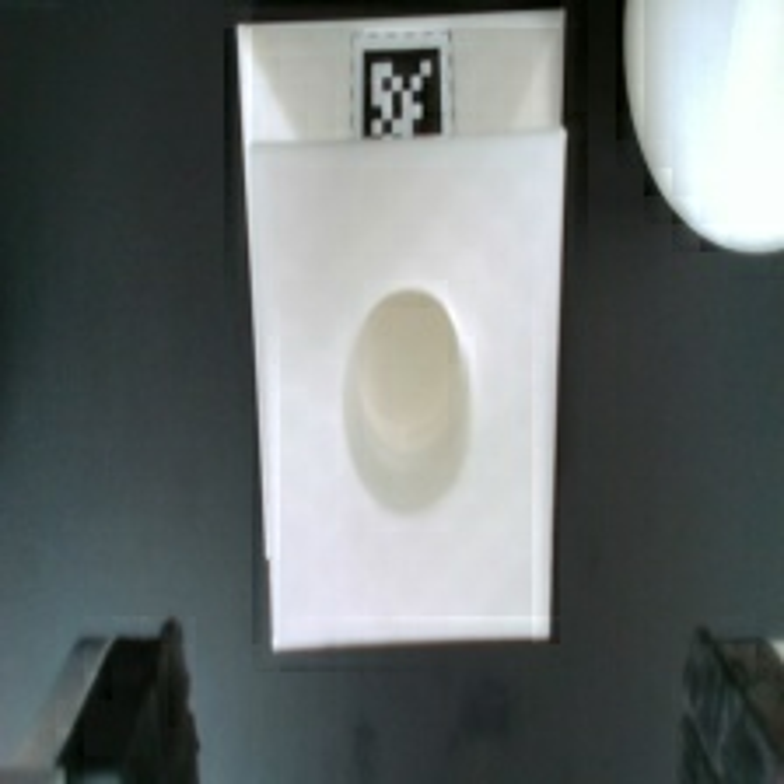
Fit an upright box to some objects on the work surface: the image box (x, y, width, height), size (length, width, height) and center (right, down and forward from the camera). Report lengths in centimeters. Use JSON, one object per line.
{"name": "white box with hole", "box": [238, 10, 329, 641], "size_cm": [8.7, 7.3, 6.4], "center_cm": [0.3, -1.6, 13.3]}

